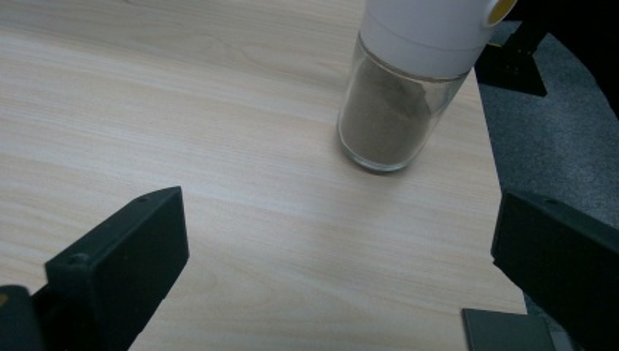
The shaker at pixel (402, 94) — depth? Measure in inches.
5.9 inches
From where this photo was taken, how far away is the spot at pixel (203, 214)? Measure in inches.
6.7 inches
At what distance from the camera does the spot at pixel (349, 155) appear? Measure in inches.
7.8 inches
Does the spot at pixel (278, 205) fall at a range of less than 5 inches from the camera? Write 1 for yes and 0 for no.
0
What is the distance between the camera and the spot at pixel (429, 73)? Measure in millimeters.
138 millimeters
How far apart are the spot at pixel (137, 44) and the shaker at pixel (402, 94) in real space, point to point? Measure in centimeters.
21.5 centimeters
